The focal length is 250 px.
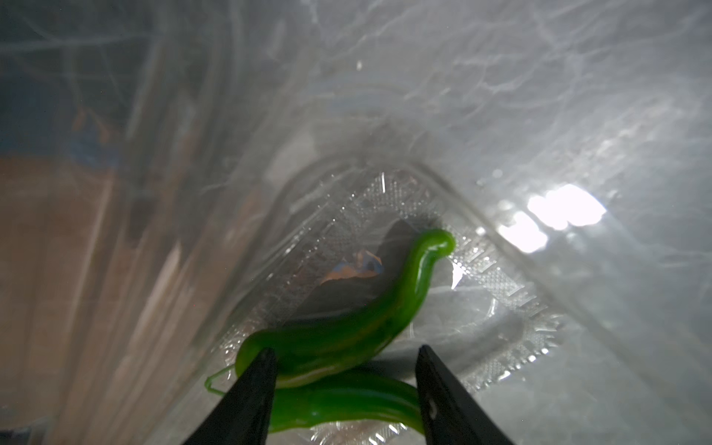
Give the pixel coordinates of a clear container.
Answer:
[513,292]

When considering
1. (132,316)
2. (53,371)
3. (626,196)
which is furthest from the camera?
(53,371)

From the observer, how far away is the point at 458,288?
0.098 m

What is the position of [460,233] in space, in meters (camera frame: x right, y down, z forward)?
(0.041, 0.005, 0.090)

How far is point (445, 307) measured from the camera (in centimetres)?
10.2

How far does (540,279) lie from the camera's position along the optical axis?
91 millimetres

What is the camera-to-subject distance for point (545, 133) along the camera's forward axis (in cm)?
7.5

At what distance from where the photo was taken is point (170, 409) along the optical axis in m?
0.168

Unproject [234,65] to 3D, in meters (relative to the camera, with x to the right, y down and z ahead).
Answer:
(-0.039, -0.049, 0.085)

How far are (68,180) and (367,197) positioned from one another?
140 millimetres

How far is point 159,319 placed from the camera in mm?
138

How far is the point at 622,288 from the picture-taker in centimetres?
8.6

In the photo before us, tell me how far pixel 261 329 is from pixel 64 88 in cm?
12.6

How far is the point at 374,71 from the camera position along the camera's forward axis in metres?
0.078

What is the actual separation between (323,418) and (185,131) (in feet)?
0.404

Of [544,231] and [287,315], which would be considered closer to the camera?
[544,231]

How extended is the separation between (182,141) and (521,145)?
0.397 feet

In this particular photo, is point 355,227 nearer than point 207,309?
Yes
